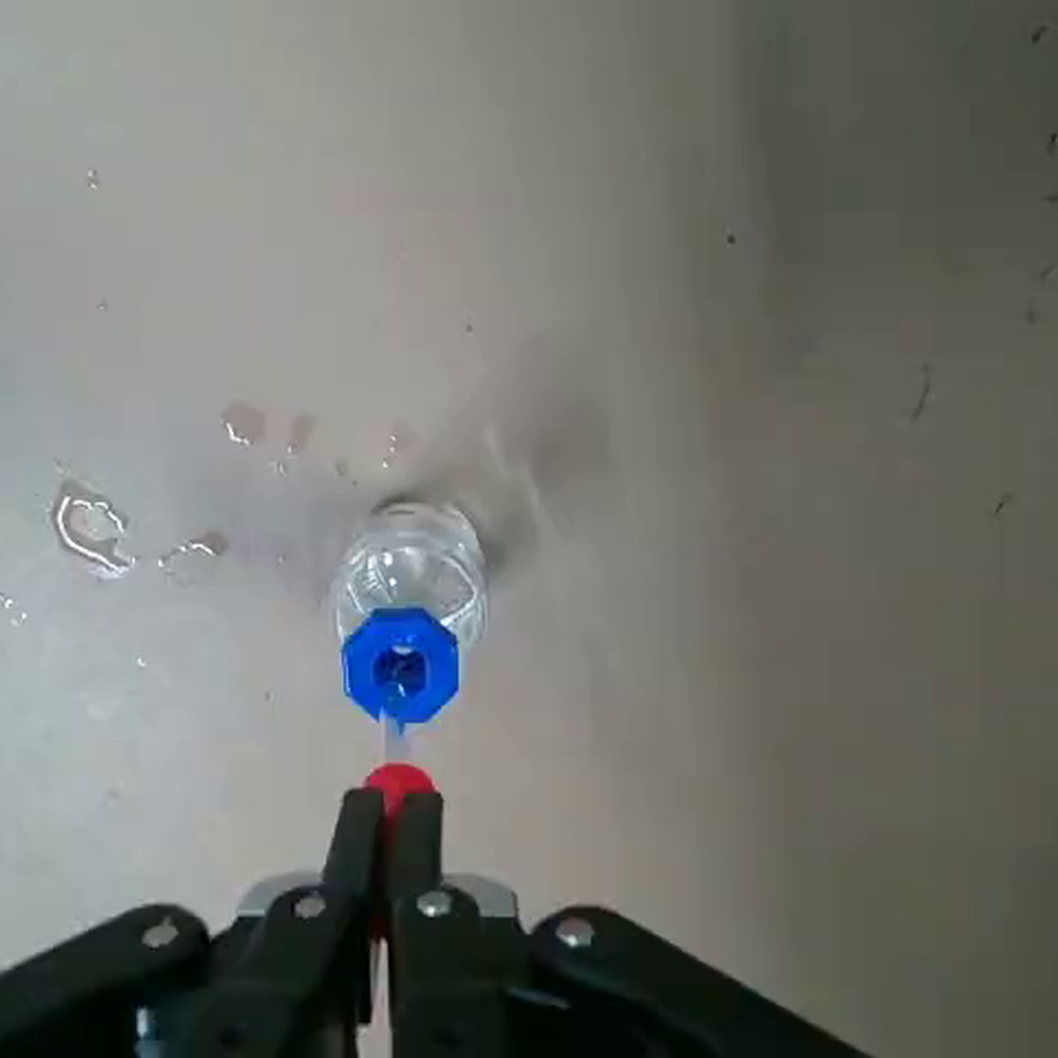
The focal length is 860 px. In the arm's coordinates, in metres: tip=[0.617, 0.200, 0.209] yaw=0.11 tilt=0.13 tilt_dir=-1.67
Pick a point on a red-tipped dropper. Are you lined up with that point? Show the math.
Red-tipped dropper: pixel (402, 781)
Where the gripper would land: (424, 635)
Gap right in the image ≈ 0.001 m
Gap up in the image ≈ 0.011 m, after correcting for the viewing angle (in raw pixels, the point is below the landing spot)
Image right, in the arm's axes = (cos(yaw), sin(yaw)) = (cos(0.11), sin(0.11)) = (0.994, 0.110)
Image up, in the arm's axes = (-sin(yaw), cos(yaw)) = (-0.110, 0.994)
Move = gap right * image right + gap up * image up = 0.001 * (0.994, 0.110) + 0.011 * (-0.110, 0.994) = (0.000, 0.011) m
New position = tip + move = (0.617, 0.200) + (0.000, 0.011) = (0.617, 0.211) m
Length of the move = sqrt(0.000^2 + 0.011^2) = 0.011 m
Lined up (within 0.02 m)? 0.011 < 0.02, so yes
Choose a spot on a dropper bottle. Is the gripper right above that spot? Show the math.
Dropper bottle: pixel (415, 578)
Where the gripper would land: (424, 635)
Gap right in the image ≈ -0.005 m
Gap up in the image ≈ 0.007 m
Image right, in the arm's axes = (cos(yaw), sin(yaw)) = (cos(0.11), sin(0.11)) = (0.994, 0.110)
Image up, in the arm's axes = (-sin(yaw), cos(yaw)) = (-0.110, 0.994)
Move = gap right * image right + gap up * image up = -0.005 * (0.994, 0.110) + 0.007 * (-0.110, 0.994) = (-0.006, 0.006) m
New position = tip + move = (0.617, 0.200) + (-0.006, 0.006) = (0.611, 0.206) m
Length of the move = sqrt((-0.006)^2 + 0.006^2) = 0.008 m
Lined up (within 0.02 m)? 0.008 < 0.02, so yes
